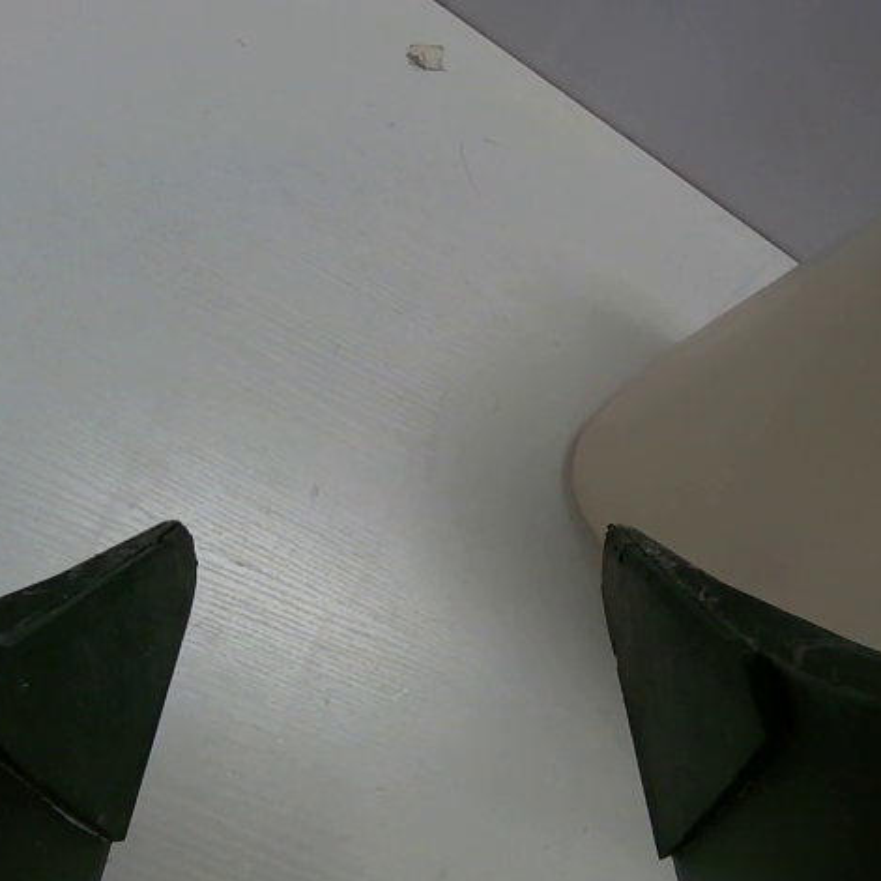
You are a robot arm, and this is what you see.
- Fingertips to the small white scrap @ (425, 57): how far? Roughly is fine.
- 17 inches.
